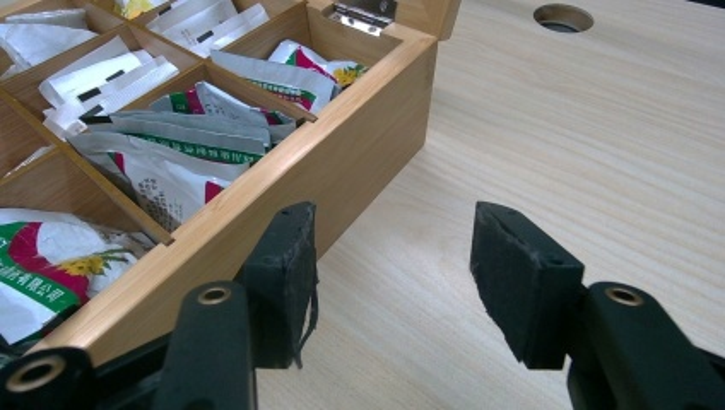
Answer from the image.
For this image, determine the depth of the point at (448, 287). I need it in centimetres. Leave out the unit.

18.5

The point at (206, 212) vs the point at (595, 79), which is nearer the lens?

point at (206, 212)

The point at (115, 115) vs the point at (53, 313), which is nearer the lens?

point at (53, 313)

